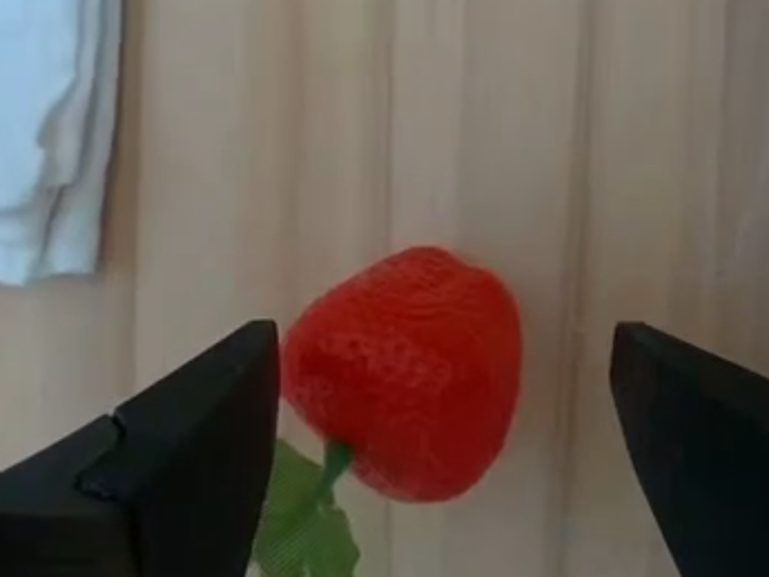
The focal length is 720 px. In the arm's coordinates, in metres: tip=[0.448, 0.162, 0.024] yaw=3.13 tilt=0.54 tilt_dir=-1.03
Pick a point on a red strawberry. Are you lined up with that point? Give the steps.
Red strawberry: at (411, 362)
Where the gripper would land: (455, 358)
Gap right in the image: about -0.007 m
Gap up in the image: about 0.000 m
Image right, in the arm's axes = (cos(yaw), sin(yaw)) = (cos(3.13), sin(3.13)) = (-1.000, 0.012)
Image up, in the arm's axes = (-sin(yaw), cos(yaw)) = (-0.012, -1.000)
Move = gap right * image right + gap up * image up = -0.007 * (-1.000, 0.012) + 0.000 * (-0.012, -1.000) = (0.007, 0.000) m
New position = tip + move = (0.448, 0.162) + (0.007, 0.000) = (0.455, 0.162) m
Length of the move = sqrt(0.007^2 + 0.000^2) = 0.007 m
Lined up (within 0.02 m)? 0.007 < 0.02, so yes
